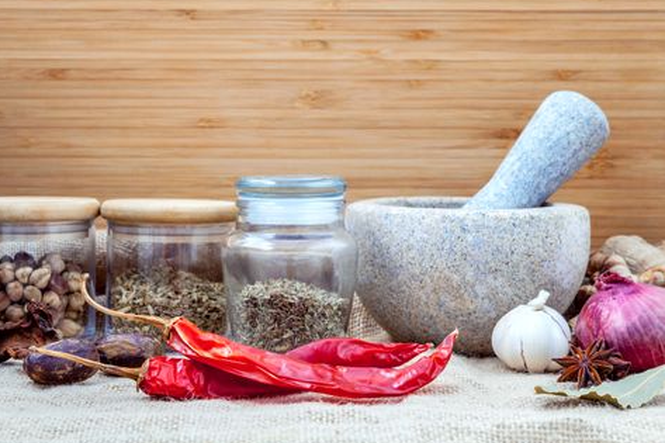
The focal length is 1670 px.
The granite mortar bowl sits nine hundred fifty-two millimetres from the camera.
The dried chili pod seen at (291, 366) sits eight hundred sixty-six millimetres from the camera.
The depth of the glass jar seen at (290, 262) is nine hundred fifty millimetres.
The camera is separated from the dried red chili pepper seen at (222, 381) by eight hundred sixty-nine millimetres.
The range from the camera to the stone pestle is nine hundred seventy-eight millimetres.
